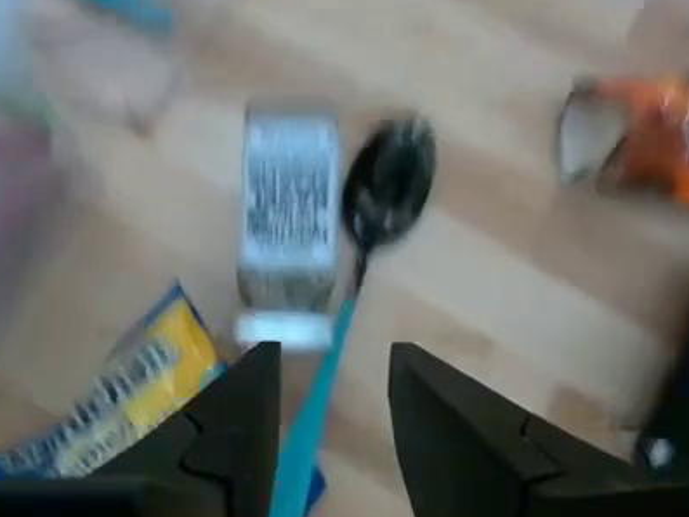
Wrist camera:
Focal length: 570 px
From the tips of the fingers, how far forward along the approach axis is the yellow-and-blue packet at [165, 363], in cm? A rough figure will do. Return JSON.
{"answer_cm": 11}
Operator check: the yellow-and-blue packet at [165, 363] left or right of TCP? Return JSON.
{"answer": "left"}
